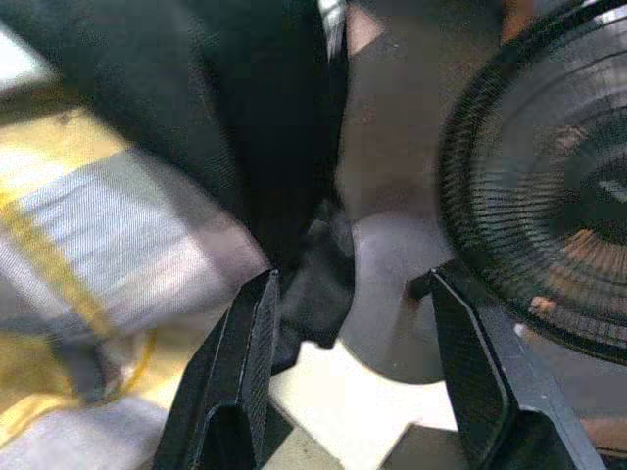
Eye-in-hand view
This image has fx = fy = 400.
Is it pixel (120, 163) or pixel (439, 413) that's closer to the camera?
(1) pixel (120, 163) (2) pixel (439, 413)
=> (1)
Check: pixel (459, 221) nearer than 200 mm to camera?
(1) No (2) Yes
=> (1)
What's nearer the camera in this picture, pixel (555, 447) or pixel (508, 288)?
(1) pixel (508, 288) (2) pixel (555, 447)
=> (2)
Camera-to-pixel (467, 429) range?
(1) 125 mm (2) 190 mm (3) 83 mm
=> (3)
In this picture, how far from the camera is pixel (340, 277)?
(1) 813 mm (2) 487 mm
=> (2)
